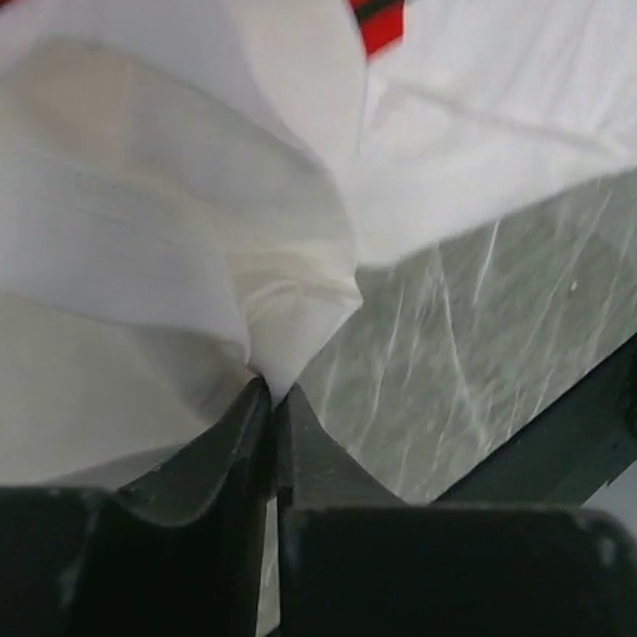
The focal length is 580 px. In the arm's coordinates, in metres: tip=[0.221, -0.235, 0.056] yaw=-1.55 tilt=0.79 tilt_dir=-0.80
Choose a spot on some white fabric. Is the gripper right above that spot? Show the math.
White fabric: pixel (163, 153)
Where the gripper would land: (254, 377)
Gap right in the image ≈ -0.016 m
Gap up in the image ≈ 0.058 m
Image right, in the arm's axes = (cos(yaw), sin(yaw)) = (cos(-1.55), sin(-1.55)) = (0.021, -1.000)
Image up, in the arm's axes = (-sin(yaw), cos(yaw)) = (1.000, 0.021)
Move = gap right · image right + gap up · image up = -0.016 · (0.021, -1.000) + 0.058 · (1.000, 0.021) = (0.058, 0.017) m
Target = tip + move = (0.221, -0.235) + (0.058, 0.017) = (0.279, -0.218) m
Distance to move = √(0.058² + 0.017²) = 0.060 m
Lined up (within 0.02 m)? 0.060 ≥ 0.02, so no
